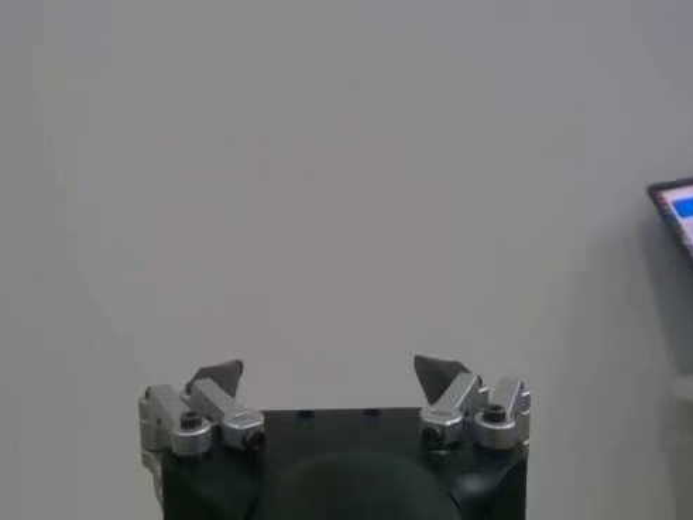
Compute the norm of the vector from the surface at (642, 147) to the surface at (123, 359). (Unit: cm) No need to be exact.
Answer: 76
distance from camera to the surface at (606, 181) (cm)? No need to be exact.
Answer: 65
How far off is the surface at (123, 359) from whoever took this picture (cm)? No need to be exact.
Answer: 60
If you measured straight from the surface at (603, 329) to the surface at (644, 394) with a ruler, what would you get (cm)? No need to be exact.
Answer: 10
